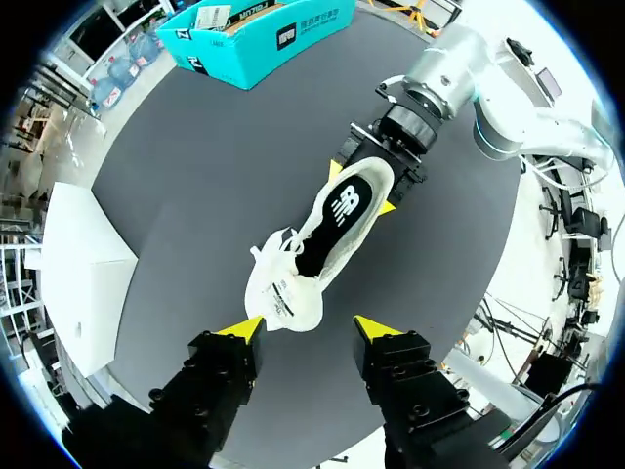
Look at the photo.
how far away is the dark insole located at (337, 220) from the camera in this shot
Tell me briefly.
It's roughly 30 cm from the lens.

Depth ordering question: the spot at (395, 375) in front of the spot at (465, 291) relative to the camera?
Yes.

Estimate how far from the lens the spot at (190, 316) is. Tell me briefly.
Approximately 32 cm.

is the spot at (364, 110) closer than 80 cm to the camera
Yes.

